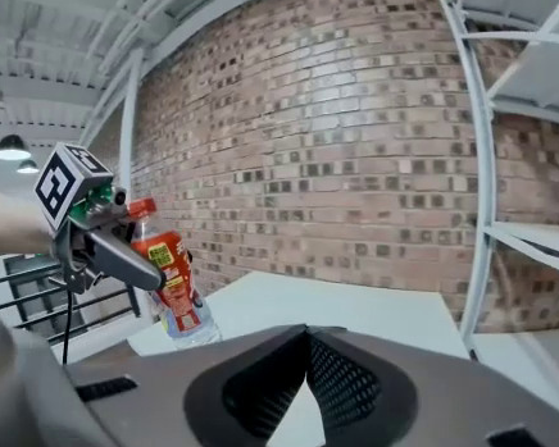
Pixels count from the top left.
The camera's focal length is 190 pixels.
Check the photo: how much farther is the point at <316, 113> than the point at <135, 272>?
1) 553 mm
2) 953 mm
1
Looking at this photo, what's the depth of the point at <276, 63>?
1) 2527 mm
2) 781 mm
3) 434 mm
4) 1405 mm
2
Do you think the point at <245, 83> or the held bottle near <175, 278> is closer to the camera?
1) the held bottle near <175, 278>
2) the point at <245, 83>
1
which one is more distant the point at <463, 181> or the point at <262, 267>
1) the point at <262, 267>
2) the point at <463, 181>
1
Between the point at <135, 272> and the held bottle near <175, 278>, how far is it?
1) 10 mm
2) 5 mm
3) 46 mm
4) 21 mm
3
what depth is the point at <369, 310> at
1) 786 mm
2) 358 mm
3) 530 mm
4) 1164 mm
3
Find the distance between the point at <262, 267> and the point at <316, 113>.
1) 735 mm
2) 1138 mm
1
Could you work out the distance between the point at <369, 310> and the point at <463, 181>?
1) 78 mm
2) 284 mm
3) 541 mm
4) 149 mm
3
